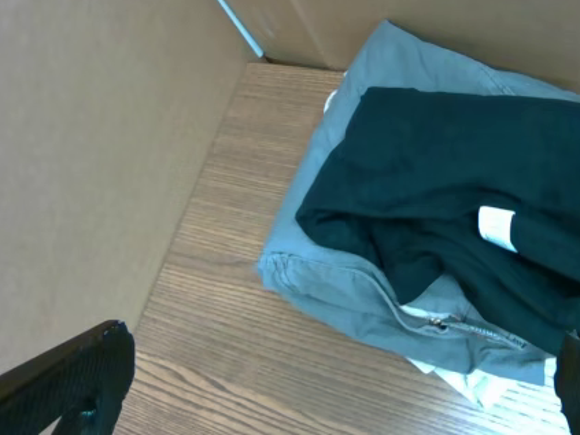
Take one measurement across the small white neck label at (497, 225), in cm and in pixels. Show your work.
Physical size ≈ 2.6 cm
Opposite edges: (497, 209), (497, 244)
Size in the image = 244 - 209 = 35 px
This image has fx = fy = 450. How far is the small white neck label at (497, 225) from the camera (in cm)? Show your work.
Distance from the camera = focal length × physical size / size in the image = 450 × 2.6 / 35 = 33.4 cm
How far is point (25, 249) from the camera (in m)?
0.373
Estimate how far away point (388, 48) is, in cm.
41.5
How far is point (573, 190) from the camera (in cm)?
32.3
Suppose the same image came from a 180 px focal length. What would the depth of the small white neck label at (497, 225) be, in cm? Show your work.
Distance from the camera = focal length × physical size / size in the image = 180 × 2.6 / 35 = 13.4 cm
